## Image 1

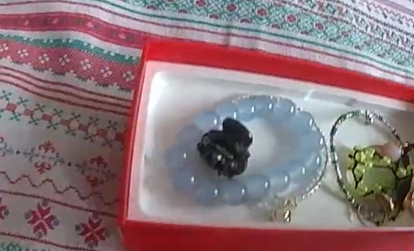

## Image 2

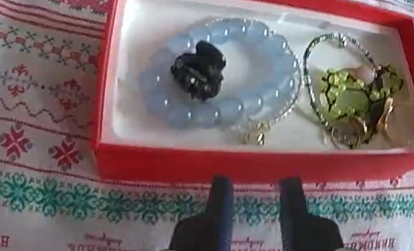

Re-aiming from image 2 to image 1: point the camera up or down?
up
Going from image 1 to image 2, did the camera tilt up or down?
down
